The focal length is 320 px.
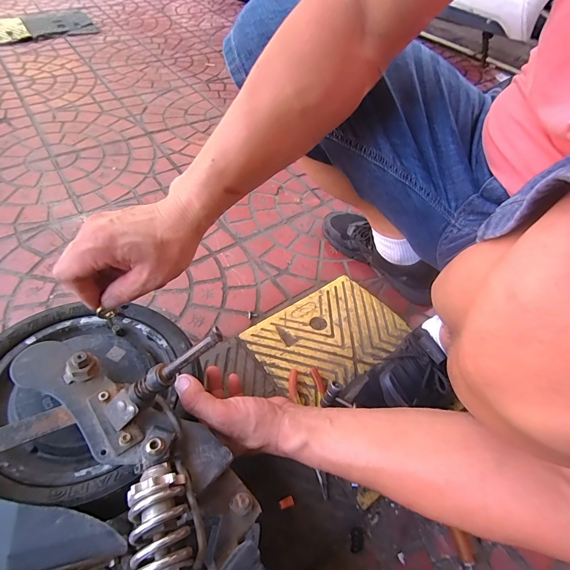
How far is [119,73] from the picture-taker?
1144mm

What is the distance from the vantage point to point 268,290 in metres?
0.619

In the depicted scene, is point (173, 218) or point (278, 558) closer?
point (173, 218)

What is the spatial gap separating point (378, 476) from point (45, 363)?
12.69 inches

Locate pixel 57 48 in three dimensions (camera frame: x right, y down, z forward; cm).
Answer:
(-87.3, -90.4, 122.9)

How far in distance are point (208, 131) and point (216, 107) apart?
6.36 inches

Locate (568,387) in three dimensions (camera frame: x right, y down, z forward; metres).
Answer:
(0.089, 0.032, 0.100)

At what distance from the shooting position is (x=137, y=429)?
0.283 m

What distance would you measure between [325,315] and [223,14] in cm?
183.5

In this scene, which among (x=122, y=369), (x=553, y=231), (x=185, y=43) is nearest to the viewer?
(x=553, y=231)

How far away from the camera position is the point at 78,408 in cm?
28.6

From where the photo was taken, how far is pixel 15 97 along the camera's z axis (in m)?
0.987

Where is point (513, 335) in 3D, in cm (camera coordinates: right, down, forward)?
(8.0, 1.8, 11.2)

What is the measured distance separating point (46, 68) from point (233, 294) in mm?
1197

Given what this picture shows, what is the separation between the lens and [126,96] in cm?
105.1

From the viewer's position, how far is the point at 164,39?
4.467 ft

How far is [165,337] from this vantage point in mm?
386

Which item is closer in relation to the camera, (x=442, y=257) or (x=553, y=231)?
(x=553, y=231)

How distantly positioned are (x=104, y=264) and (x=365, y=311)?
16.44 inches

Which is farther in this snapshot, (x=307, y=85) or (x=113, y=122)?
(x=113, y=122)

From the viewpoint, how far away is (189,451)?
0.932 feet

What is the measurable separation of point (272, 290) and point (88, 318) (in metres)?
0.320

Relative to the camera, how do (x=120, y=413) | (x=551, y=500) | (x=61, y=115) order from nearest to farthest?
(x=551, y=500), (x=120, y=413), (x=61, y=115)
